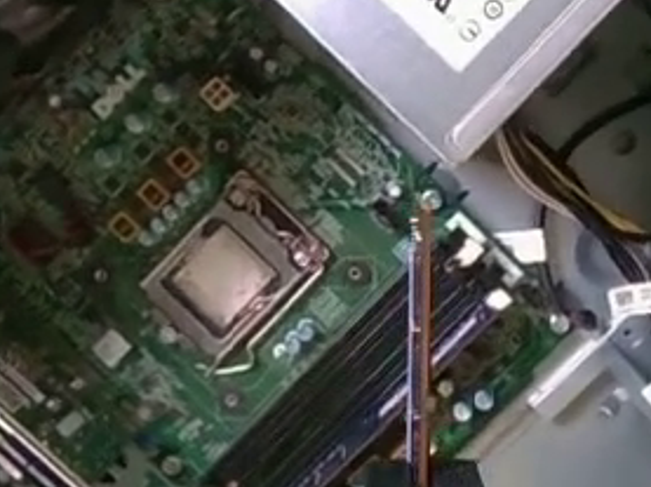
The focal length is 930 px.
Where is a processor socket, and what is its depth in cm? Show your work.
Pixel: (247, 257)
Edge pixels: (176, 327), (290, 212)
Apparent size = sqrt((290 - 176)**2 + (327 - 212)**2) = 162 px
Real size ~ 6.7 cm
Depth = focal length * real size / apparent size = 930 * 6.7 / 162 = 38.5 cm
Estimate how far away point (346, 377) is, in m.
0.379
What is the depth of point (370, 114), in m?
0.378
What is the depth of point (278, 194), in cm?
37.8
